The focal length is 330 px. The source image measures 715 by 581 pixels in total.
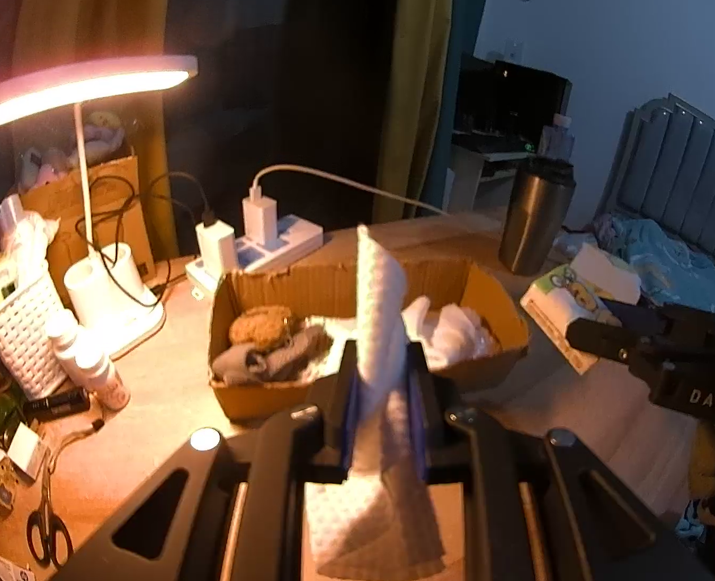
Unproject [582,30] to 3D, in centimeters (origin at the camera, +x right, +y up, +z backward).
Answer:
(131.4, 153.0, -108.9)

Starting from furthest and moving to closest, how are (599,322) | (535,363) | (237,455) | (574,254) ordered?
1. (574,254)
2. (535,363)
3. (599,322)
4. (237,455)

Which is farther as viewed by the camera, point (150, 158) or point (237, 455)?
point (150, 158)

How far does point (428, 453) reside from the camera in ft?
0.22

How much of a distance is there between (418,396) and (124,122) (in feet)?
1.52

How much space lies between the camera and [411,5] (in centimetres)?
61.0

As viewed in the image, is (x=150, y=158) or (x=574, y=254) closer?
(x=150, y=158)

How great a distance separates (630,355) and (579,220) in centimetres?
213.7

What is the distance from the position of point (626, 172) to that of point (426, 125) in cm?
149.3

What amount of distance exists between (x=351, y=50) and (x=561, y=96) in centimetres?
120.7

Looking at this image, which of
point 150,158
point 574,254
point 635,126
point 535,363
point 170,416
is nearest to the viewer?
point 170,416

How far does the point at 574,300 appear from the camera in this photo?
0.547 feet

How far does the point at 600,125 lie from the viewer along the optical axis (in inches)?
53.24

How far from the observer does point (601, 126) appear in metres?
1.35

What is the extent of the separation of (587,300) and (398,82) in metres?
0.82

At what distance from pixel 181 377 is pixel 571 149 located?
0.65m

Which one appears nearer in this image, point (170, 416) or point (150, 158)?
point (170, 416)

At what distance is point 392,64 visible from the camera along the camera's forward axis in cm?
72.9

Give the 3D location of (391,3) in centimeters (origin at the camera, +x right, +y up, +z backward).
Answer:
(7.8, 79.5, -63.8)

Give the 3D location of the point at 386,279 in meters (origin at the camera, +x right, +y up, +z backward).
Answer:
(0.010, 0.004, -0.107)

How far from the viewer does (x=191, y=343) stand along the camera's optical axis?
0.993ft

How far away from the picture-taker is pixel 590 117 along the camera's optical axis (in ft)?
4.48

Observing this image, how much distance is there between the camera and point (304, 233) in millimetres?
440
